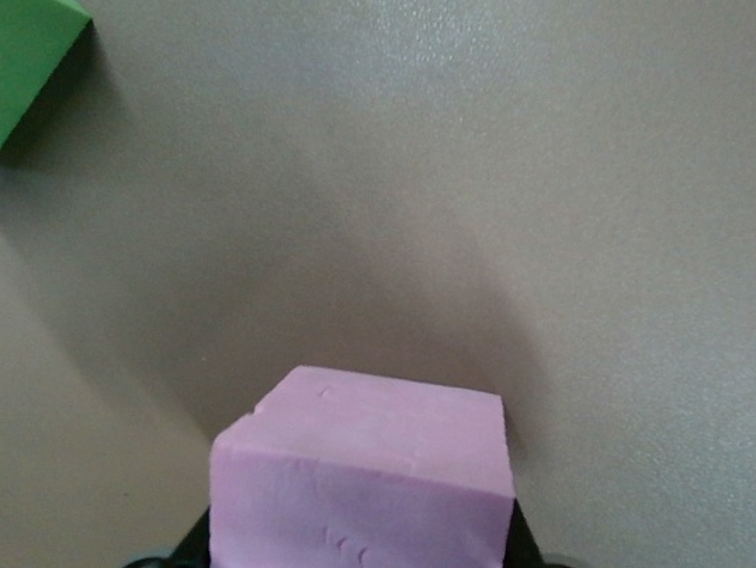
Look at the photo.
Prompt: Horizontally in the photo, is the path from the pink block at (361, 489) to the green block at (11, 31) to the right or to the left?
Response: Left.

Prompt: In the frame, which way do you look from the pink block at (361, 489) to find the green block at (11, 31): down or up?
Response: Up.

